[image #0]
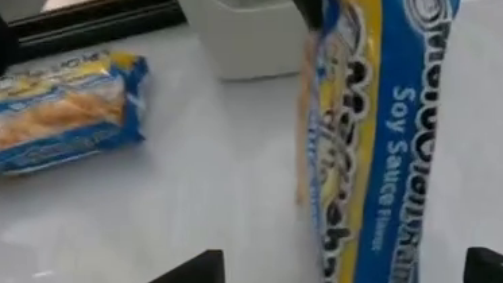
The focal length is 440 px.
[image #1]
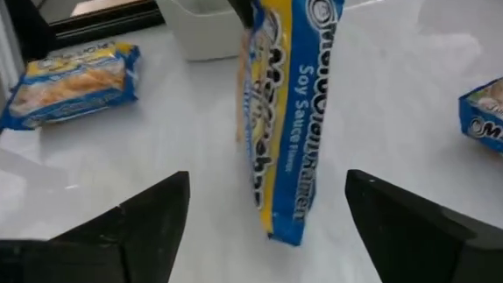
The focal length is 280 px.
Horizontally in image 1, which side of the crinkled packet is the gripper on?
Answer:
right
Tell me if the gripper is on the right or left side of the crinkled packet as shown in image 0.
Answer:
right
